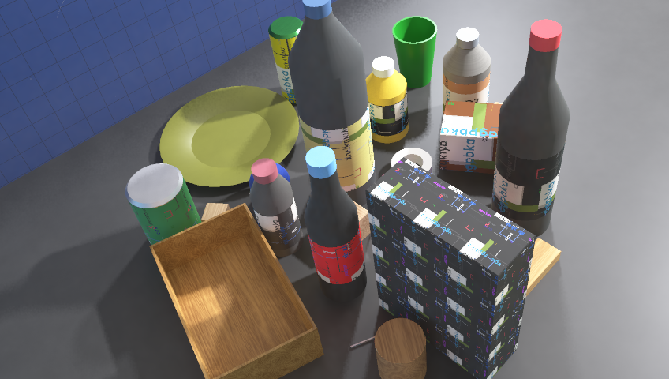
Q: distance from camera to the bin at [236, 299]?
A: ~89.3 cm
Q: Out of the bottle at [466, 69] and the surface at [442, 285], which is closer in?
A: the surface at [442, 285]
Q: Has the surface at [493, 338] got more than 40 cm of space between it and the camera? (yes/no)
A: yes
